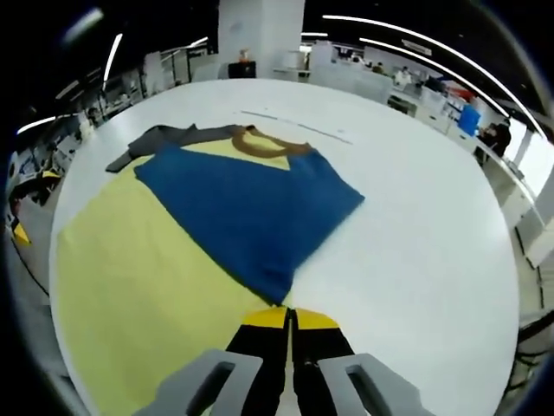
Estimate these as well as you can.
The blue sleeve at pixel (252, 208) is at a depth of 17.3 centimetres.
The spot at (214, 147) is at a depth of 25.7 centimetres.
The spot at (267, 279) is at a depth of 13.1 centimetres.
The spot at (219, 231) is at a depth of 15.7 centimetres.
The spot at (209, 332) is at a depth of 10.5 centimetres.
The spot at (409, 326) is at a depth of 10.7 centimetres.
Going straight from the blue sleeve at pixel (252, 208) to the spot at (219, 231) covers 3.9 centimetres.
